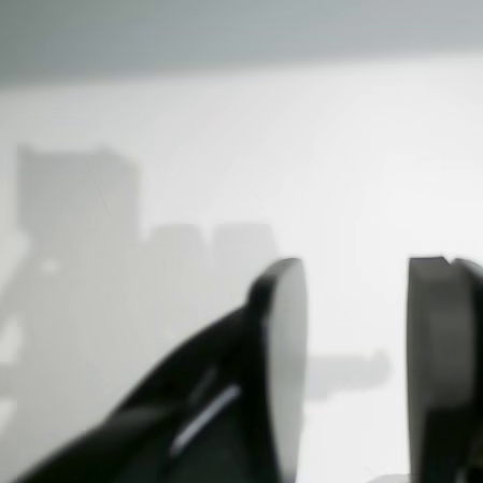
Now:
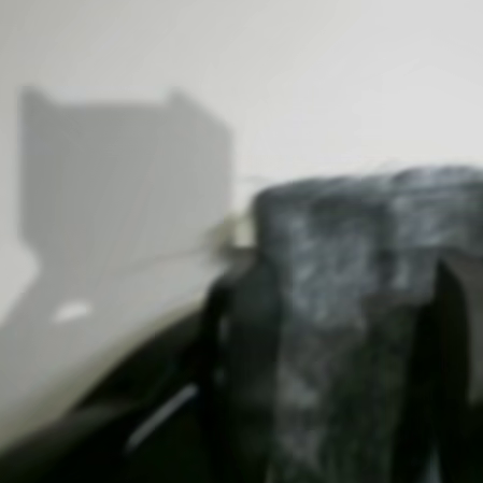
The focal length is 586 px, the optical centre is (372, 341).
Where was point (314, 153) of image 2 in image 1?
[395, 458]
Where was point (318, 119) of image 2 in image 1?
[397, 439]
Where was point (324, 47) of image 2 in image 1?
[399, 400]
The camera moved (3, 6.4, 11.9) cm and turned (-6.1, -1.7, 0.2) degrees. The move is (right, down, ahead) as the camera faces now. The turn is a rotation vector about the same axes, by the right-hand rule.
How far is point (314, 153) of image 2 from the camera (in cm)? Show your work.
Same point in image 1: (395, 458)
Lens distortion: small
With the camera's turn undone = (395, 458) rotated by (6.1, 1.7, -0.2) degrees = (412, 394)
Shift in y = 394 - 153 = 241 px
Pixels from centre = 394 - 341 = 53 px
Depth = (focal length · move down - pixels from centre · move ahead) / shift = (586 · 6.4 - 53 · 11.9) / 241 = (3750.4 - 630.7) / 241 = 3119.7 / 241 = 12.9 cm
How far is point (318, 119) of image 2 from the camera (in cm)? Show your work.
Same point in image 1: (397, 439)
Lens distortion: small
With the camera's turn undone = (397, 439) rotated by (6.1, 1.7, -0.2) degrees = (414, 376)
Shift in y = 376 - 119 = 257 px
Pixels from centre = 376 - 341 = 35 px
Depth = (focal length · move down - pixels from centre · move ahead) / shift = (586 · 6.4 - 35 · 11.9) / 257 = (3750.4 - 416.5) / 257 = 3333.9 / 257 = 13.0 cm
